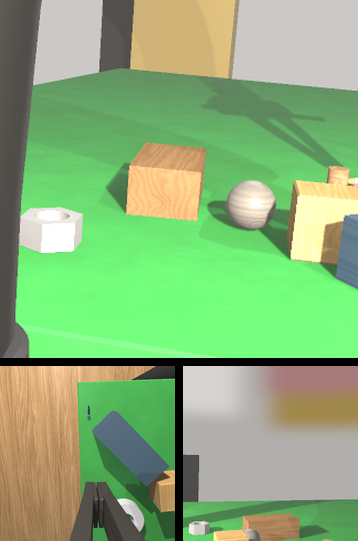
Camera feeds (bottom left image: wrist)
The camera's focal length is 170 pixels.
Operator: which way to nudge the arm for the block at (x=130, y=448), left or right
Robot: right
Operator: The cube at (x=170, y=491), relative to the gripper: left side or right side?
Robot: right
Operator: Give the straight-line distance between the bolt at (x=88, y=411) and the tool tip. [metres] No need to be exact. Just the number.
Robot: 0.19
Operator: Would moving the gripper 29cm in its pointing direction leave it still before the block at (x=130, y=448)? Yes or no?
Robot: No.
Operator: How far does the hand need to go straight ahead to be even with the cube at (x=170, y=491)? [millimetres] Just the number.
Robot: 141
